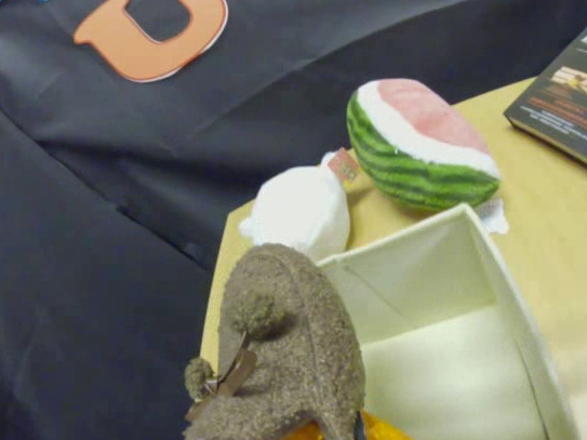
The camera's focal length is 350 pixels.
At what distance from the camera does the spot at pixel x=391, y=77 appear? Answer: Approx. 623 millimetres.
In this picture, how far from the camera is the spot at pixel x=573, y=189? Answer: Approx. 313 millimetres.
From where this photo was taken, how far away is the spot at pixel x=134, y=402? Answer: Approx. 689 millimetres.
